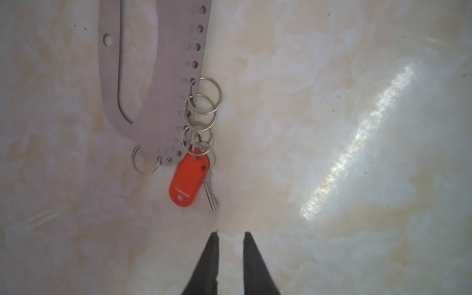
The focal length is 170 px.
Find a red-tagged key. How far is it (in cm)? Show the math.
Pixel: (192, 169)
Edges: (175, 172), (201, 184)
Apparent size = √((201 - 175)² + (184 - 172)²) = 29 px
True size ≈ 2.2 cm
Depth = focal length · true size / apparent size = 170 · 2.2 / 29 = 12.9 cm
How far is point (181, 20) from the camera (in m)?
0.111
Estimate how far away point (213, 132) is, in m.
0.122
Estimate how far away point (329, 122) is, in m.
0.108
